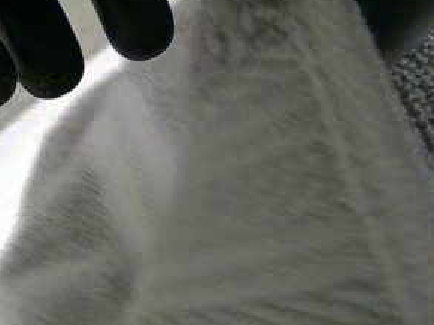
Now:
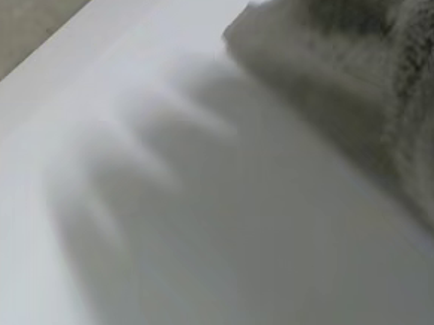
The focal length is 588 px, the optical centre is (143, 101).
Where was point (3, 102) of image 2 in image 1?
out of view
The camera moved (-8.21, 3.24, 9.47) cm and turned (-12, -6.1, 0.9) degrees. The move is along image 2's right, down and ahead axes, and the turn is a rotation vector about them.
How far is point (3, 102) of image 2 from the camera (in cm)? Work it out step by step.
In image 1: out of view, so can't triangulate
Estimated depth ~ 45.3 cm
